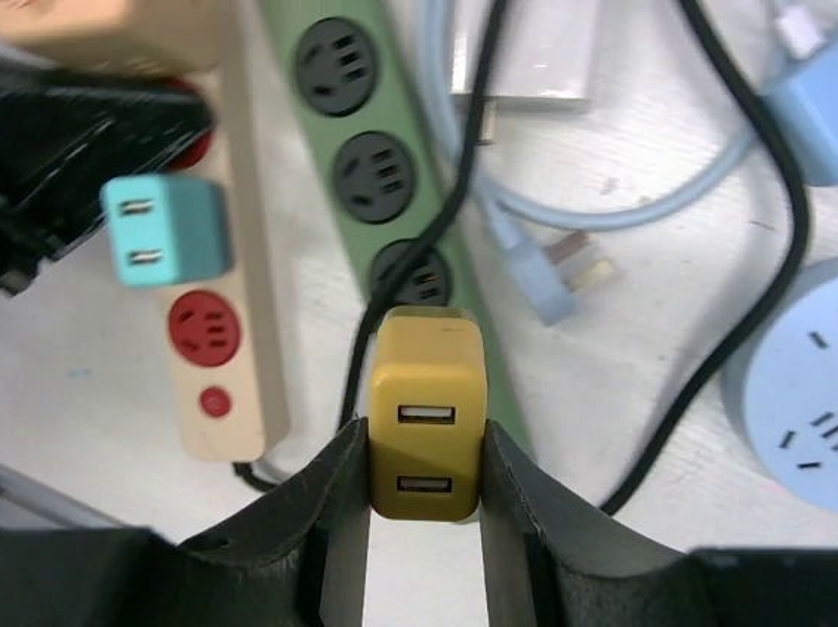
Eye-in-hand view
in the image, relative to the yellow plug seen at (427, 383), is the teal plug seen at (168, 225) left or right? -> left
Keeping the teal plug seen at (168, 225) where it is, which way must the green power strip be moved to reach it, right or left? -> left
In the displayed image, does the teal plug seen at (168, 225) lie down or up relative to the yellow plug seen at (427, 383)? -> up
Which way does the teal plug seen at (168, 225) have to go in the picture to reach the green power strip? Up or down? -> up
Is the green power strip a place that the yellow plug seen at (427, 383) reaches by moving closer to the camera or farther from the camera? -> farther
